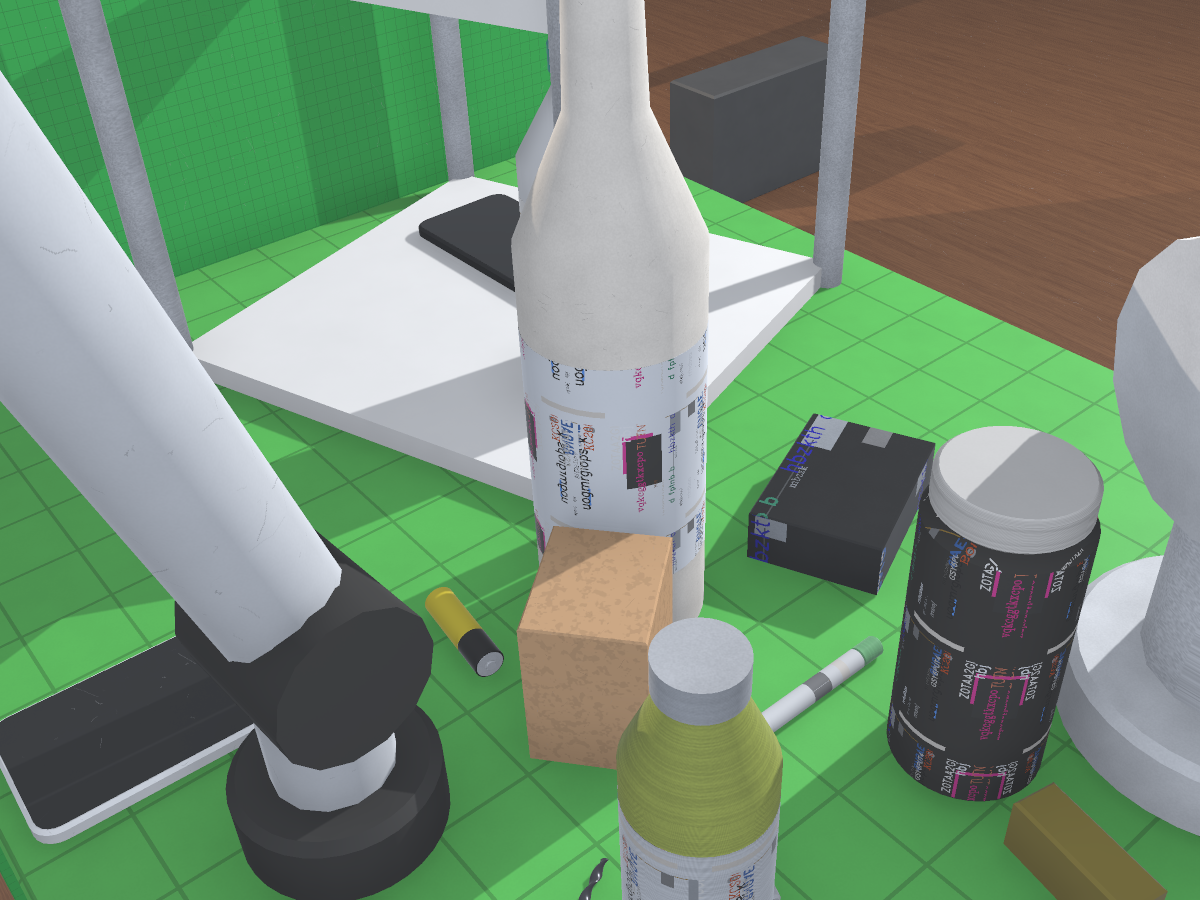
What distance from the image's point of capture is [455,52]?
2.908 ft

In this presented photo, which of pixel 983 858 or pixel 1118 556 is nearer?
pixel 983 858

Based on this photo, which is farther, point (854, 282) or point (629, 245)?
point (854, 282)

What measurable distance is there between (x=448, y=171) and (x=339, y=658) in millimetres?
605

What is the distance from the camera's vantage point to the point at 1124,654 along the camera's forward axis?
1.652 feet

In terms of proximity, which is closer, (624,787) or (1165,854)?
(624,787)

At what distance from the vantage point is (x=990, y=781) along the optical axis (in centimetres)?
47.7

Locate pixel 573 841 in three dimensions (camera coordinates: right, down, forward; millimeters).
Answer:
(-10, 150, 483)

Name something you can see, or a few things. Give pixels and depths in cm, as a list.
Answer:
- bottle [699, 773]: 36.1 cm
- battery [464, 632]: 55.7 cm

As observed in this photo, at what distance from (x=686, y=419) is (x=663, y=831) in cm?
18.1

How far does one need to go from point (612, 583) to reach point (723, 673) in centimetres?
14.1

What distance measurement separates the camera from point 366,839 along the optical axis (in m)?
0.448

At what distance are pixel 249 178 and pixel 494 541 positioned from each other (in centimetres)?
38.2

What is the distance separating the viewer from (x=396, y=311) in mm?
786

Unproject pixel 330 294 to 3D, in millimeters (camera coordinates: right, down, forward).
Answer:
(-173, -100, 807)

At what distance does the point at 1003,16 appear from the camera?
3.181 meters

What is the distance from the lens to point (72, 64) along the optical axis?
2.487ft

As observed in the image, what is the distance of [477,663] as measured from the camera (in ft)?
1.790
